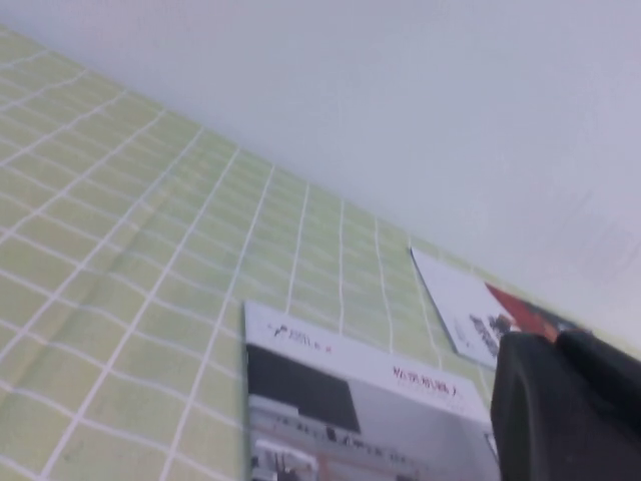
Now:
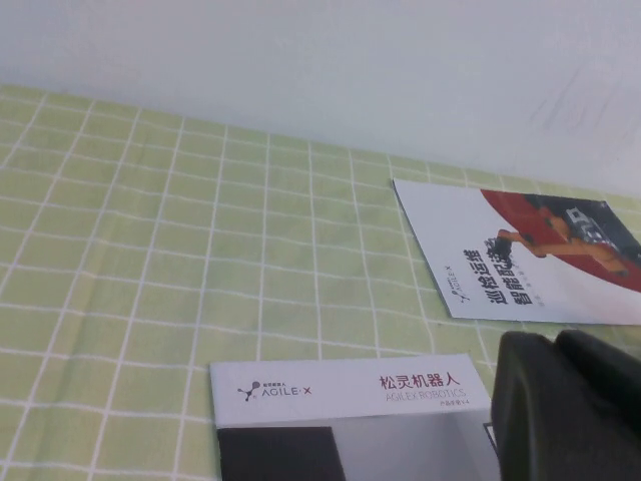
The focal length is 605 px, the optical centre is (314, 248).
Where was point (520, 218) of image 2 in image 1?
[517, 313]
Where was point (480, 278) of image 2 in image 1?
[483, 337]
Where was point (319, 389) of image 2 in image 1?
[339, 353]
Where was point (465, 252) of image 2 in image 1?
[470, 316]
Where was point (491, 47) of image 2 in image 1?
[517, 160]
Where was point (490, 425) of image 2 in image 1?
[490, 434]
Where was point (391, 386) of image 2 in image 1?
[402, 376]
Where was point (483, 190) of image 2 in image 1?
[486, 283]
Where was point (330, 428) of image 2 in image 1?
[346, 382]
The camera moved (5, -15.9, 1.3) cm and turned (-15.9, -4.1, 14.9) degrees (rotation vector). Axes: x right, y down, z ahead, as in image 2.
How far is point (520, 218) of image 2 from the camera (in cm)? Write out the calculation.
Same point in image 1: (517, 313)
Lens distortion: small
Without the rotation = (517, 313) rotated by (15.9, 4.1, -14.9) degrees = (559, 82)
Shift in y = 82 − 218 = -136 px
Pixels from centre = 82 − 248 = -166 px
Depth = (focal length × move down − pixels from centre × move ahead) ÷ shift = (605 × (-15.9) − (-166) × 1.3) ÷ (-136) = (-9619.5 − (-215.8)) ÷ (-136) = -9403.7 ÷ (-136) = 69.1 cm
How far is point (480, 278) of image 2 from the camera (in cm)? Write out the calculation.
Same point in image 1: (483, 337)
Lens distortion: small
Without the rotation = (483, 337) rotated by (15.9, 4.1, -14.9) degrees = (528, 116)
Shift in y = 116 − 278 = -162 px
Pixels from centre = 116 − 248 = -132 px
Depth = (focal length × move down − pixels from centre × move ahead) ÷ shift = (605 × (-15.9) − (-132) × 1.3) ÷ (-162) = (-9619.5 − (-171.6)) ÷ (-162) = -9447.9 ÷ (-162) = 58.3 cm
